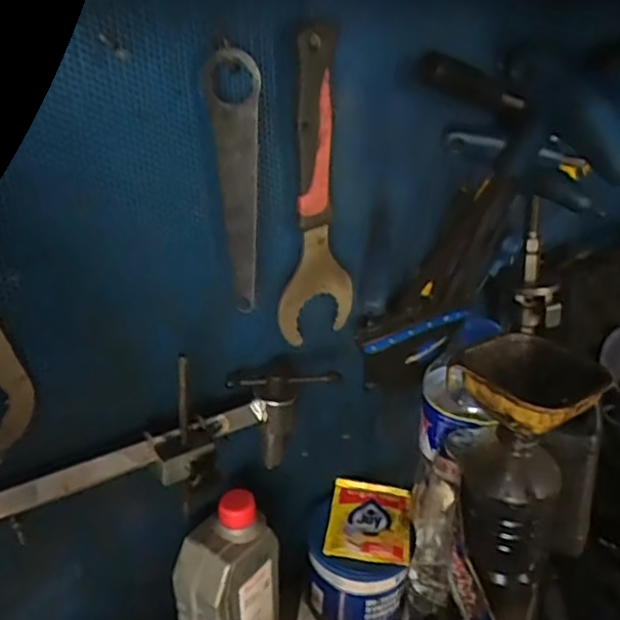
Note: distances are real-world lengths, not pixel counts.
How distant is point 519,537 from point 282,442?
0.687 ft

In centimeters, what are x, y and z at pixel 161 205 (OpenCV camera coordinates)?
(-11.1, -7.8, 47.3)

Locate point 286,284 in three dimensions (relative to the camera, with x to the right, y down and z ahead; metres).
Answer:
(-0.019, -0.021, 0.523)

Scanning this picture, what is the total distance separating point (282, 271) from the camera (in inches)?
20.39

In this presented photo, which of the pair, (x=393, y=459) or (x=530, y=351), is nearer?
(x=530, y=351)

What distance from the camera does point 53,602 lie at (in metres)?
0.50

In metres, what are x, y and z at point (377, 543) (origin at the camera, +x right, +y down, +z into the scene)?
(0.063, 0.219, 0.595)

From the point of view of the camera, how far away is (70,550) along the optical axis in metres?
0.49

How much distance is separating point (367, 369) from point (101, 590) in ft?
0.98

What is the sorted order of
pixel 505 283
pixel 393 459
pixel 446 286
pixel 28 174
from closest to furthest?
pixel 28 174 → pixel 446 286 → pixel 505 283 → pixel 393 459

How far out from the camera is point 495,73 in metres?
0.49

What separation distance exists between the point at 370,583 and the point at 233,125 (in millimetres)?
417

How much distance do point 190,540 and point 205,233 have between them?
254 mm

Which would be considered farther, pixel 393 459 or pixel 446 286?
pixel 393 459

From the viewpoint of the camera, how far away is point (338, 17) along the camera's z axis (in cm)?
47.4

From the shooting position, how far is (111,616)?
54.2 centimetres

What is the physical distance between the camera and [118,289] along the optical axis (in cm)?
48.7

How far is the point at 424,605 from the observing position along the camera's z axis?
25.43 inches

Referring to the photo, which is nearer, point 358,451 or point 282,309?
point 282,309

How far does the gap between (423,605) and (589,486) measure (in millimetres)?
210

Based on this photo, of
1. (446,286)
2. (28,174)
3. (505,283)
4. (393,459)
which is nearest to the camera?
(28,174)

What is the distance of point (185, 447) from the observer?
1.563 ft

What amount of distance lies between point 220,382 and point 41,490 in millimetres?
156
